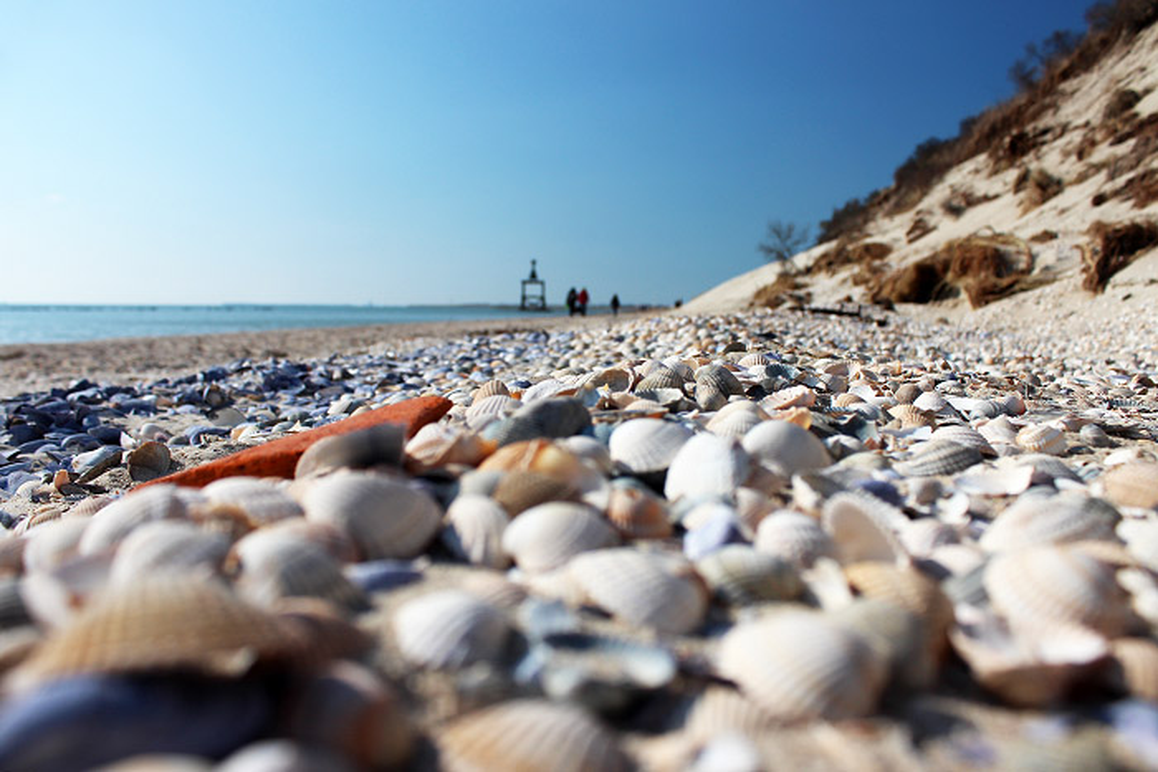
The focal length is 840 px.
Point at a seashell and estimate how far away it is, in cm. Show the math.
Position in the image: (159, 632)
Opposite edges: (14, 671), (278, 622)
Size in pixels = sqrt((278 - 14)^2 + (671 - 622)^2) = 269 px
Physical size: about 3.7 cm
Depth = focal length * physical size / size in pixels = 840 * 3.7 / 269 = 11.6 cm
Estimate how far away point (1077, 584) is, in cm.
14.6
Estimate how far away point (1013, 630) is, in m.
0.15
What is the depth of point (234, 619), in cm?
11.8
